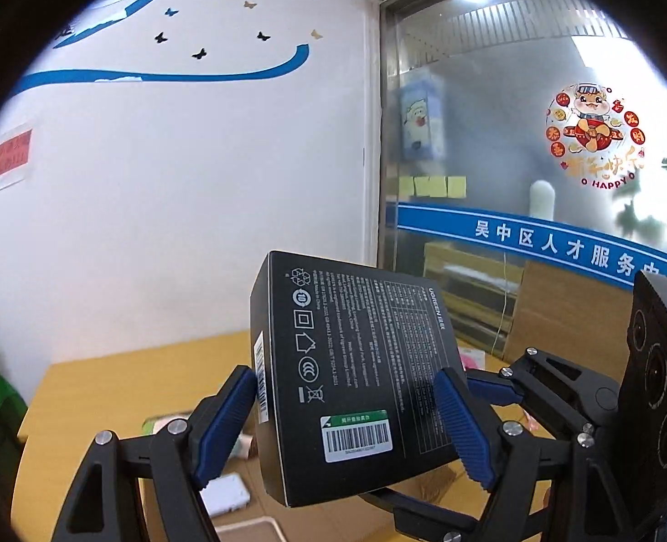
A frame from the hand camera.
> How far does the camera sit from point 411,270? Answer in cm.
107.5cm
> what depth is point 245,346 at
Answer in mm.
825mm
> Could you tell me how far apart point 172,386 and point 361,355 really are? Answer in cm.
69.9cm
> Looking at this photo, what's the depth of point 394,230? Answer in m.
1.113m
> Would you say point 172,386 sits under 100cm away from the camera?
Yes
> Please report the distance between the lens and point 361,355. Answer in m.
0.109m
